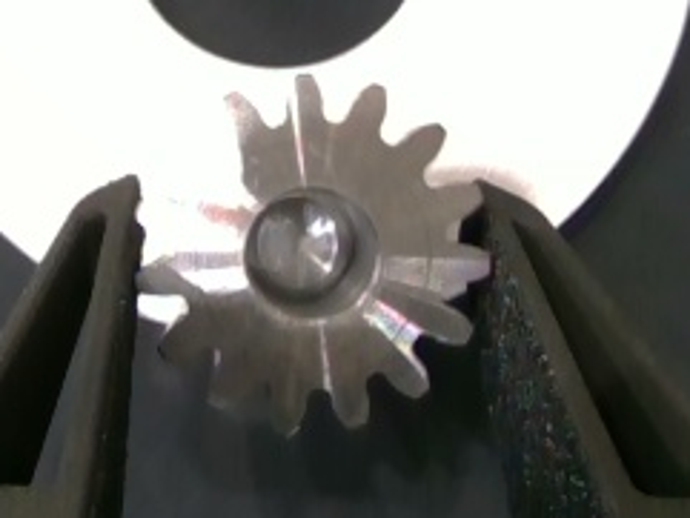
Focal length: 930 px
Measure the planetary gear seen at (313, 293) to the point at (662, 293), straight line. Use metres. ~0.081 metres
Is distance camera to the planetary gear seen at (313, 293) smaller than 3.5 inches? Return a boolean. false
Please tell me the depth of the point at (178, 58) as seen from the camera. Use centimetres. ~15.4 centimetres
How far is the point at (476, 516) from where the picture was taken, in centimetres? ~16.8 centimetres
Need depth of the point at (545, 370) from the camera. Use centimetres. ~9.6 centimetres
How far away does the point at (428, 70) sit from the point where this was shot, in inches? ~6.1 inches
